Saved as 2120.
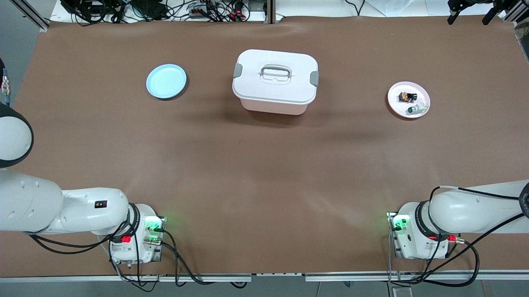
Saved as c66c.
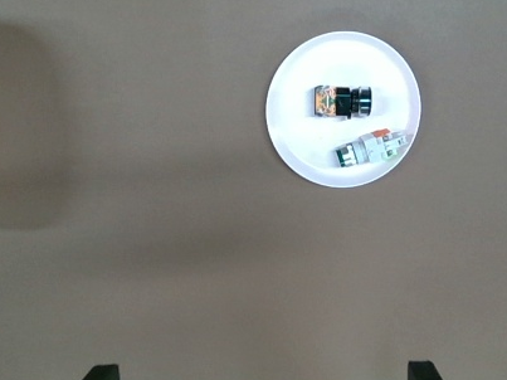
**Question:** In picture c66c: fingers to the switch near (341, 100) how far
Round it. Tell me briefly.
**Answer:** Distance from the fingertips to the switch near (341, 100): 17 inches.

